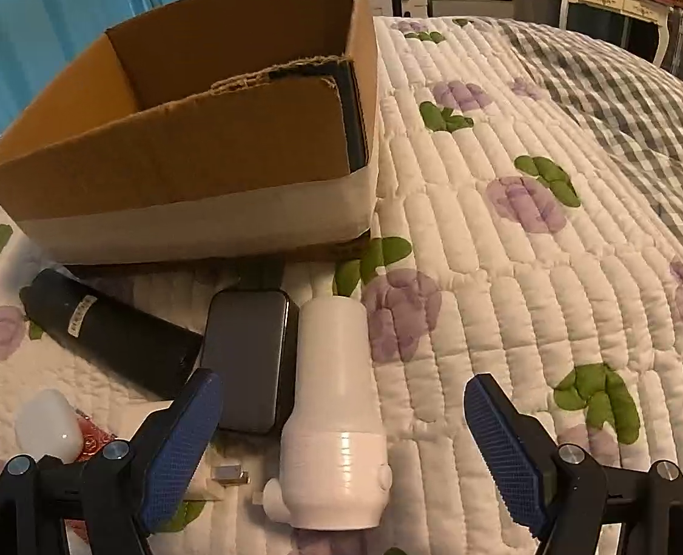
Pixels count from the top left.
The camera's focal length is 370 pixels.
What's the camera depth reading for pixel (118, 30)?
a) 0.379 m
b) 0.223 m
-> b)
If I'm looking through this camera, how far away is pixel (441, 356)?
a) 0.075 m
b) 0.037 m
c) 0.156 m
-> c)
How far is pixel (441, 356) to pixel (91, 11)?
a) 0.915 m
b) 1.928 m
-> b)
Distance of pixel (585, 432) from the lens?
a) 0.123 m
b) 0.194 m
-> a)
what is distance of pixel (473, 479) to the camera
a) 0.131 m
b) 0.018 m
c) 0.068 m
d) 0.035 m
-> a)
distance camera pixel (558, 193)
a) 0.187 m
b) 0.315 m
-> a)
